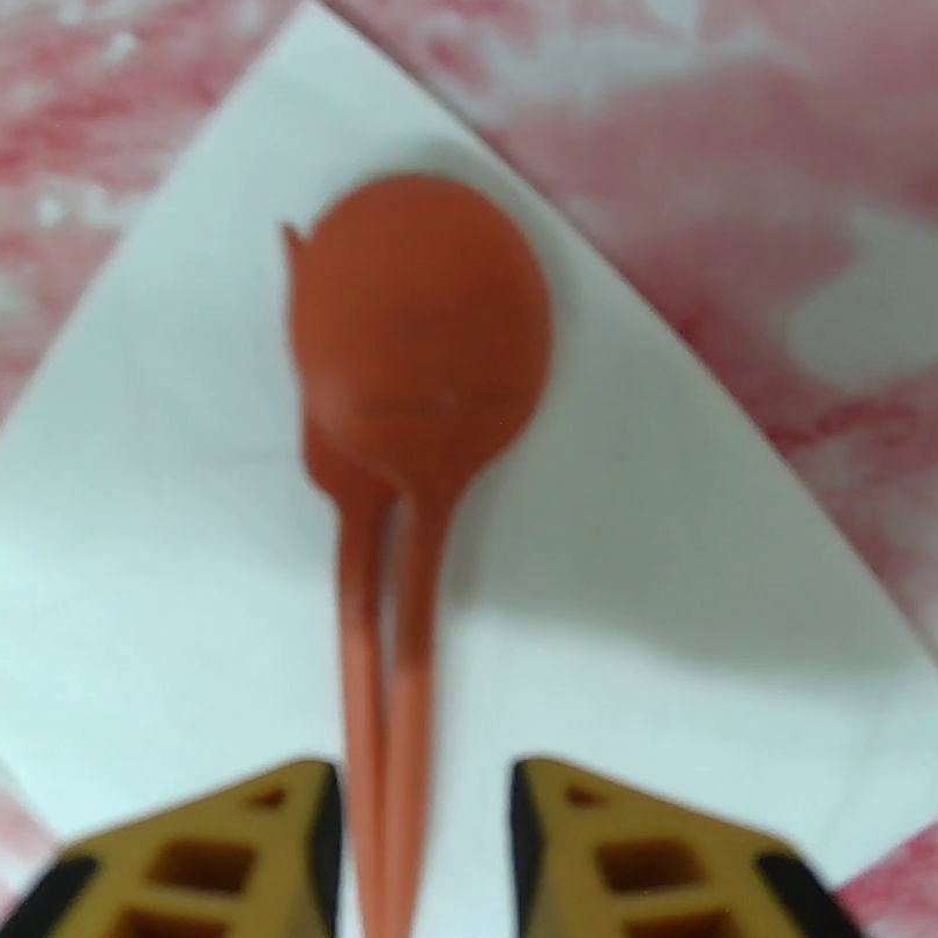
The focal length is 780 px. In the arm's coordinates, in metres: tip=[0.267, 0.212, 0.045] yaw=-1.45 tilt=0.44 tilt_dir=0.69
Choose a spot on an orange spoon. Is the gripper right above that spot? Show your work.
Orange spoon: pixel (418, 313)
Spot straight below the gripper: (501, 669)
Offset right in the picture ≈ -0.008 m
Offset up in the picture ≈ 0.061 m
Picture right, in the arm's axes = (cos(yaw), sin(yaw)) = (cos(-1.45), sin(-1.45)) = (0.121, -0.993)
Picture up, in the arm's axes = (-sin(yaw), cos(yaw)) = (0.993, 0.121)
Move = offset right × picture right + offset up × picture up = -0.008 × (0.121, -0.993) + 0.061 × (0.993, 0.121) = (0.060, 0.015) m
New position = tip + move = (0.267, 0.212) + (0.060, 0.015) = (0.327, 0.227) m
Length of the move = √(0.060² + 0.015²) = 0.062 m
Lined up (within 0.02 m)? 0.062 ≥ 0.02, so no
